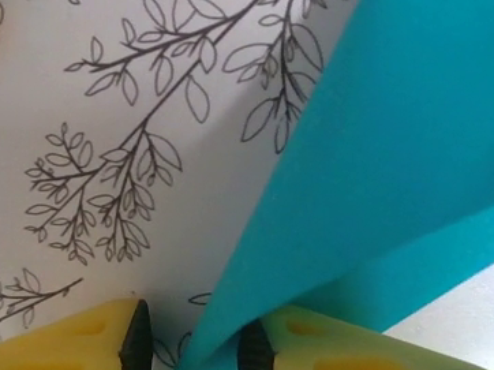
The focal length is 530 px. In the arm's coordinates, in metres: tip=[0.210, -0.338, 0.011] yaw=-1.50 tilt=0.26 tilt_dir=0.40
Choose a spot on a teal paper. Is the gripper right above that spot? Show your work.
Teal paper: pixel (468, 90)
Where the gripper would land: (196, 323)
Error right in the picture ≈ 0.037 m
Error up in the picture ≈ 0.043 m
Picture right, in the arm's axes = (cos(yaw), sin(yaw)) = (cos(-1.50), sin(-1.50)) = (0.071, -0.997)
Picture up, in the arm's axes = (-sin(yaw), cos(yaw)) = (0.997, 0.071)
Move = error right · picture right + error up · picture up = 0.037 · (0.071, -0.997) + 0.043 · (0.997, 0.071) = (0.045, -0.034) m
New position = tip + move = (0.210, -0.338) + (0.045, -0.034) = (0.255, -0.372) m
Length of the move = √(0.045² + (-0.034)²) = 0.056 m
Lined up (within 0.02 m)? 0.056 ≥ 0.02, so no
